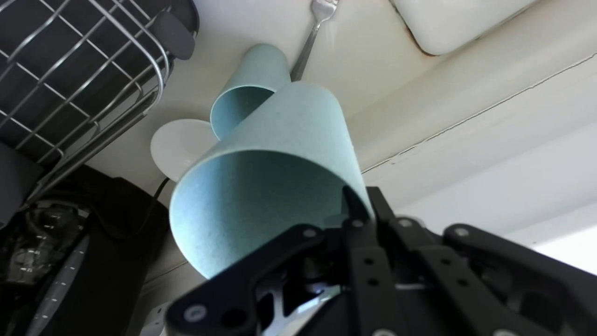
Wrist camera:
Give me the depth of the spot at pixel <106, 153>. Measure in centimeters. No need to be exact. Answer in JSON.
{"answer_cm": 54}
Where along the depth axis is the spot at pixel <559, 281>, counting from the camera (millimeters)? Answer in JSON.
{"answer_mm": 95}
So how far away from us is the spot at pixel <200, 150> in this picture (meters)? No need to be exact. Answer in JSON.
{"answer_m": 0.52}
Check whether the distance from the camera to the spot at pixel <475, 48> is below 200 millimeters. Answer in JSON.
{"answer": false}
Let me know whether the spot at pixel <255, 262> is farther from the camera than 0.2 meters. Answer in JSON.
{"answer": false}
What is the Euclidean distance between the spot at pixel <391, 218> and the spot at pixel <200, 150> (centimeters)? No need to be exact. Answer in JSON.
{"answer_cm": 43}
